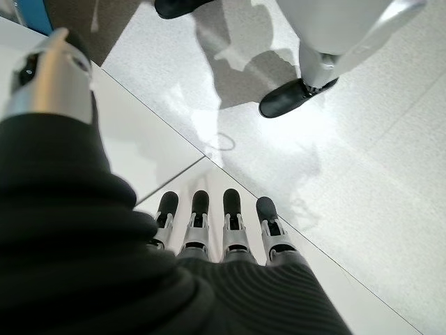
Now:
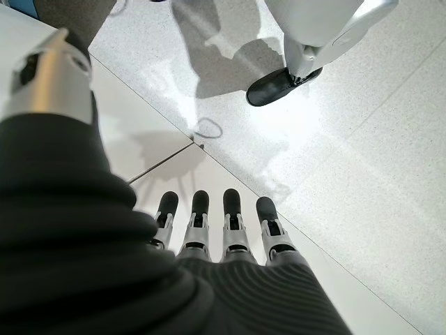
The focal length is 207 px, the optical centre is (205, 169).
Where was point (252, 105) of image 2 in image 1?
[265, 117]
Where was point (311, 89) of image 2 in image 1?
[327, 100]
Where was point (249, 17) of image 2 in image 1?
[260, 30]
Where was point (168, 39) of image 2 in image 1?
[180, 54]
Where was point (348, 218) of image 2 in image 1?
[372, 235]
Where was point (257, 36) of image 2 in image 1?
[269, 48]
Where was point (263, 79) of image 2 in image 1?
[276, 91]
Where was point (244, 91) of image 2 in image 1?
[256, 103]
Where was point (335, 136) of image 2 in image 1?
[355, 148]
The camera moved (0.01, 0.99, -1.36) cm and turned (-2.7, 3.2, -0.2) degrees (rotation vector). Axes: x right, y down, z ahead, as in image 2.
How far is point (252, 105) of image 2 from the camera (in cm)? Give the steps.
In image 1: (265, 117)
Lens distortion: small
Without the rotation = (265, 117) rotated by (2.7, -3.2, 0.2) degrees = (254, 108)
Disparity in y = 108 - 105 = 3 px, too small to triangulate
Depth by eye ≈ 55.2 cm
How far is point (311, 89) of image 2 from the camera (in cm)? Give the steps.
In image 1: (327, 100)
Lens distortion: small
Without the rotation = (327, 100) rotated by (2.7, -3.2, 0.2) degrees = (314, 92)
Disparity in x = 314 - 311 = 3 px, too small to triangulate
Depth by eye ≈ 53.3 cm
